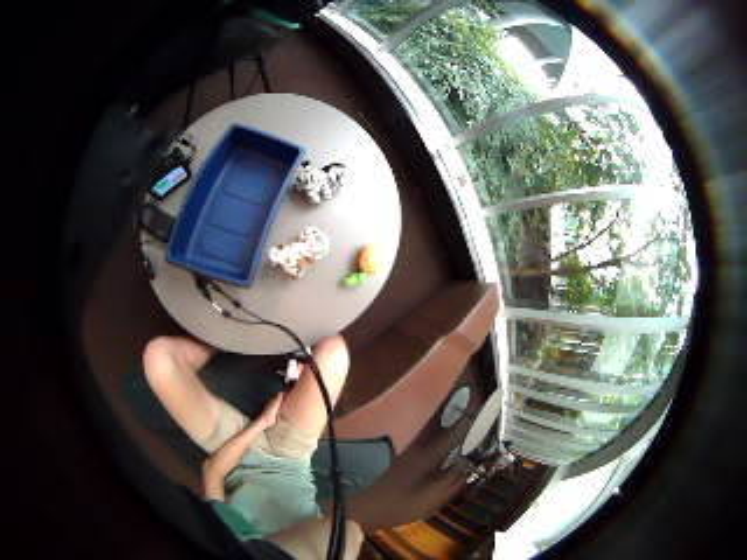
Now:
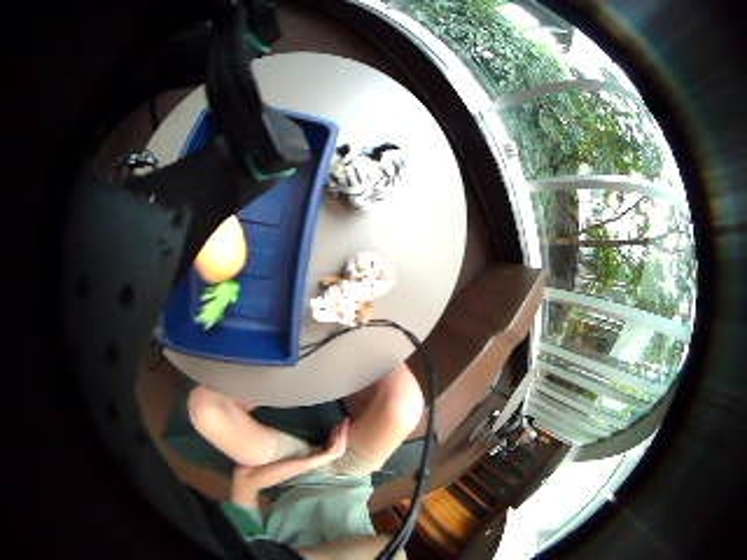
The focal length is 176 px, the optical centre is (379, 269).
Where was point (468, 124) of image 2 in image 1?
[426, 162]
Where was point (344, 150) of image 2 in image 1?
[305, 163]
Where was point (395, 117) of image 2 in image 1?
[344, 146]
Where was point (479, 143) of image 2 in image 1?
[435, 178]
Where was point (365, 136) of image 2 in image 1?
[322, 157]
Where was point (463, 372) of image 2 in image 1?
[410, 367]
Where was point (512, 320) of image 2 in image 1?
[462, 322]
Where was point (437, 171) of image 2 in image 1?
[375, 186]
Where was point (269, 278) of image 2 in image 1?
[246, 236]
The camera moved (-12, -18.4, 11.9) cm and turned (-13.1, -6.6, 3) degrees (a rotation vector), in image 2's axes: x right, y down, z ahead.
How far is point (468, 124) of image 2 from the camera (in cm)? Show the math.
Match in image 1: (426, 162)
Lens distortion: too large to triangulate
Depth ≈ 81.2 cm
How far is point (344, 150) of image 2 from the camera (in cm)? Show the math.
Match in image 1: (305, 163)
Lens distortion: too large to triangulate
Depth ≈ 23.1 cm
